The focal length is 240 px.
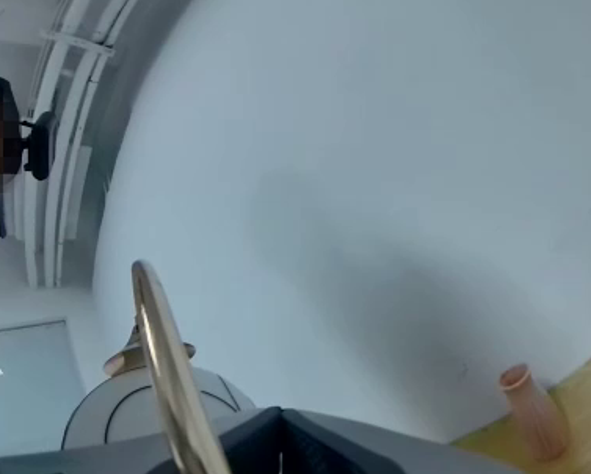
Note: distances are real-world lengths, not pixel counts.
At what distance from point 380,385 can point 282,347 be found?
0.236 m

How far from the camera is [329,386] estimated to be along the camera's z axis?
1.436 feet

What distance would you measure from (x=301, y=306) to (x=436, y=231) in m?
0.304

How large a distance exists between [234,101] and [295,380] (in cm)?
79.6

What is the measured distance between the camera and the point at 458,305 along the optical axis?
1.109 ft

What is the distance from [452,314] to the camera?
13.43 inches

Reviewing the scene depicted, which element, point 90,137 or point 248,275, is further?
point 90,137

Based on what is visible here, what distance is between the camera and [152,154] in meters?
0.980

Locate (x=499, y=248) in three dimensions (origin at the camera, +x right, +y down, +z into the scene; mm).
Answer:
(323, 3, 316)

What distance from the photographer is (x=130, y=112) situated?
127.0cm

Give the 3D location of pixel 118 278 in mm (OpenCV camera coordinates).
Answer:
(-1063, 206, 1193)

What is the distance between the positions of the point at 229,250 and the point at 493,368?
64.1cm

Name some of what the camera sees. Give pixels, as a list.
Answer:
- stem (165,363)

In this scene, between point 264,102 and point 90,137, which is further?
point 90,137

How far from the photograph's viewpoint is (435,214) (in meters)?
0.379

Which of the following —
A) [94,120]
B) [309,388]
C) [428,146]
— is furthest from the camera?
[94,120]

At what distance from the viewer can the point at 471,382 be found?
302 mm

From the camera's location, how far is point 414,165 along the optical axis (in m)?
0.404
